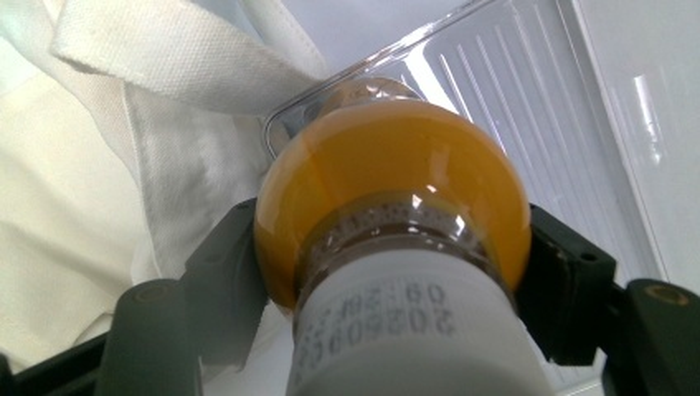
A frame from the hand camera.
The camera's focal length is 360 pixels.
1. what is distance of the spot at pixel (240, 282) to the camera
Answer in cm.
7.7 centimetres from the camera.
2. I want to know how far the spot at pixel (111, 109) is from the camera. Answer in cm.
That's 12.5 centimetres.
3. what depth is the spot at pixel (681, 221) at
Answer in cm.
That's 21.0 centimetres.
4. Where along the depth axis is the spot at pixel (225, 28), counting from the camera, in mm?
It's roughly 91 millimetres from the lens.
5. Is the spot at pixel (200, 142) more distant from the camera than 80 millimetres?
yes
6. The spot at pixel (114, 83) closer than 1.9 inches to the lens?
no
